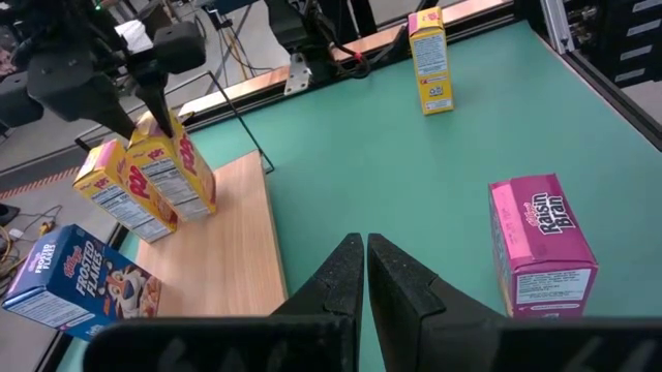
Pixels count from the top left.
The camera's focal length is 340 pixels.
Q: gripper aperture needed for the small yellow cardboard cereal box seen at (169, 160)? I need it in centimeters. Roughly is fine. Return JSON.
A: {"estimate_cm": 7}
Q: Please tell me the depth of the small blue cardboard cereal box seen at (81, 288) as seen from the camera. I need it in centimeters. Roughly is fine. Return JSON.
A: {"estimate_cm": 29}
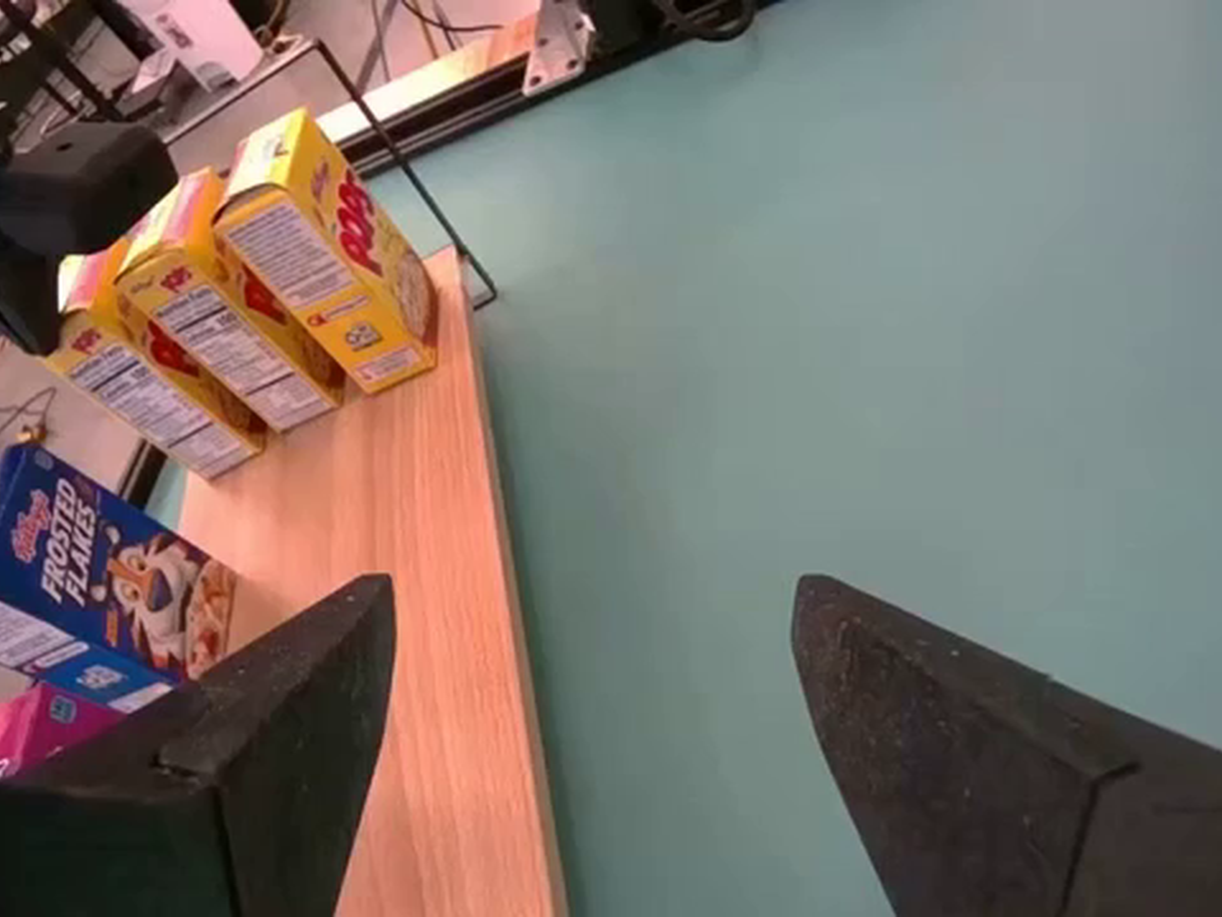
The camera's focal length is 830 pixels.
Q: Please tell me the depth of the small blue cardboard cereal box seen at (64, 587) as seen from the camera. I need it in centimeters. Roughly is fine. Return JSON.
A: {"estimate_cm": 32}
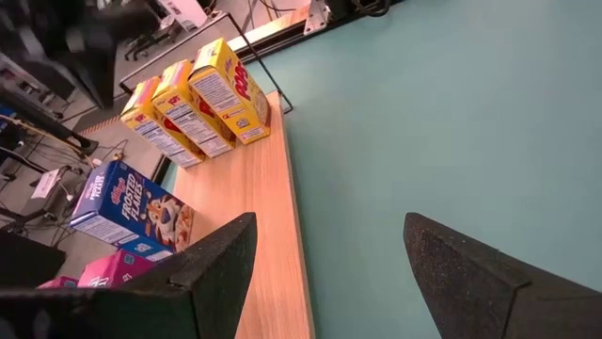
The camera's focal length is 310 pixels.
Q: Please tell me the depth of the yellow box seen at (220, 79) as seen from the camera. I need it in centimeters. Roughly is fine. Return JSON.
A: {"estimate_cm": 35}
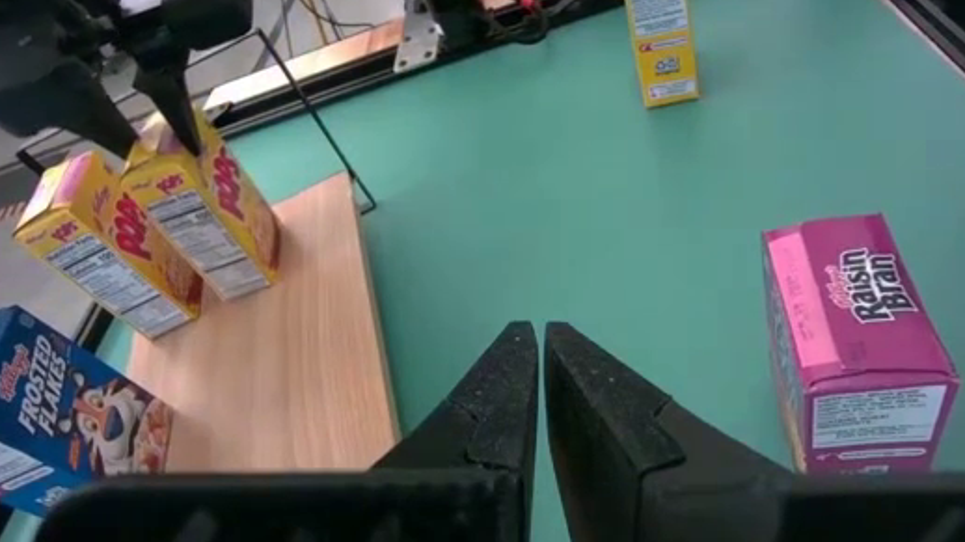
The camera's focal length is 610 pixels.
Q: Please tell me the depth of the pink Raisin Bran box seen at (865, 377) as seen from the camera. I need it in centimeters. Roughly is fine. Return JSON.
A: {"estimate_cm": 18}
